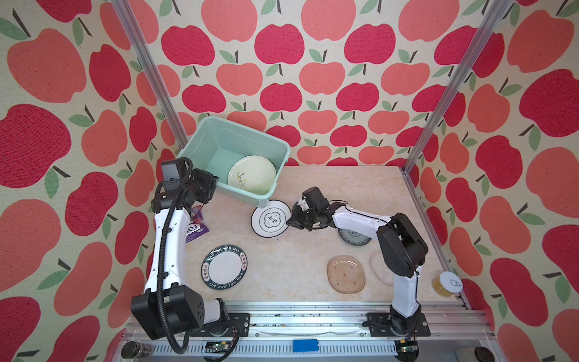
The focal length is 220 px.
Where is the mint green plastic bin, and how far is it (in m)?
(216, 144), 0.957 m
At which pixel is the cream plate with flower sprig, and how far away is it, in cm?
(254, 174), 95.0 cm
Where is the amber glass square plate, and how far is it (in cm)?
(345, 274), 86.8 cm
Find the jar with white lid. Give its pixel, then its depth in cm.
(447, 284), 78.9 cm
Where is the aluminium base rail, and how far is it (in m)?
(259, 333), 0.741 m
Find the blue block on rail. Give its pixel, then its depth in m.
(311, 345), 0.711 m
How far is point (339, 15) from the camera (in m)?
0.763
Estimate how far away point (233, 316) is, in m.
0.767
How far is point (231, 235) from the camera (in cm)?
98.1
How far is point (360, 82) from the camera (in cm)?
93.1
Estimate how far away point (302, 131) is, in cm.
110.4
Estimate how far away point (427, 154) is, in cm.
111.5
